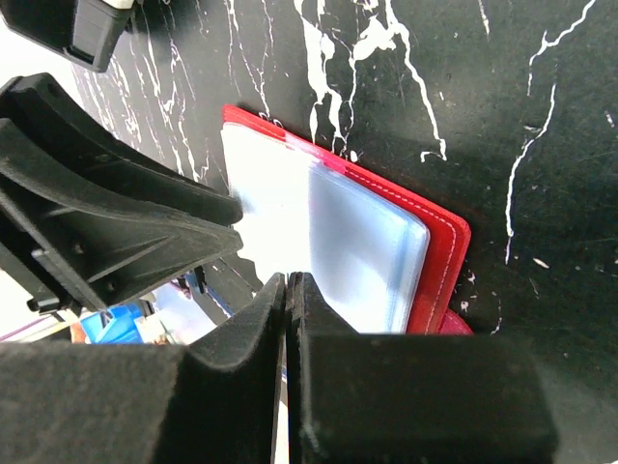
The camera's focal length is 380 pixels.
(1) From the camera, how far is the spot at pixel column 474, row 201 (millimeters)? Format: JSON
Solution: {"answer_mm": 122}
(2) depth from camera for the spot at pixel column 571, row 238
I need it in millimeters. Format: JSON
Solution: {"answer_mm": 103}
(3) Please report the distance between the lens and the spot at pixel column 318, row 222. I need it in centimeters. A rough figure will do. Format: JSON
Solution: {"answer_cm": 18}
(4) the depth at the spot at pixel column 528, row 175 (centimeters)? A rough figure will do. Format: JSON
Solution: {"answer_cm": 11}
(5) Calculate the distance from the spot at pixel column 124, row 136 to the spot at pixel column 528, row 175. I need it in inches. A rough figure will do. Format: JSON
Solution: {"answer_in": 18}
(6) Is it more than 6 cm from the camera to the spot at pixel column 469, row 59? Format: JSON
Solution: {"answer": true}
